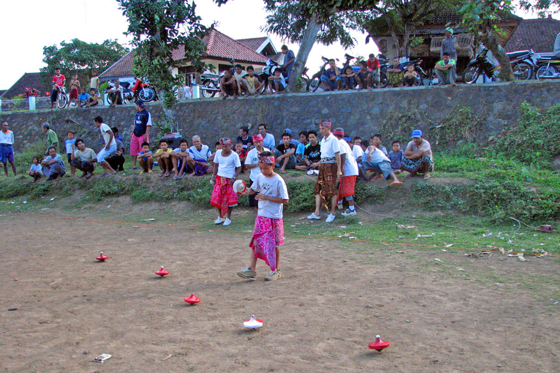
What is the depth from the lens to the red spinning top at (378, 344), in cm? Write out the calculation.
Edge pixels: (379, 335), (369, 348)
Real size parallel to the image plane ≈ 12.1 cm
Apparent size = sqrt((379 - 369)^2 + (348 - 335)^2) = 16 px
Focal length ≈ 470 px
Depth = focal length * real size / apparent size = 470 * 12.1 / 16 = 355.4 cm
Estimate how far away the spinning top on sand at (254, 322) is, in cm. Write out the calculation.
Edge pixels: (243, 322), (263, 322)
Real size parallel to the image plane ≈ 16.7 cm
Apparent size = 263 - 243 = 20 px
Depth = focal length * real size / apparent size = 470 * 16.7 / 20 = 392.4 cm
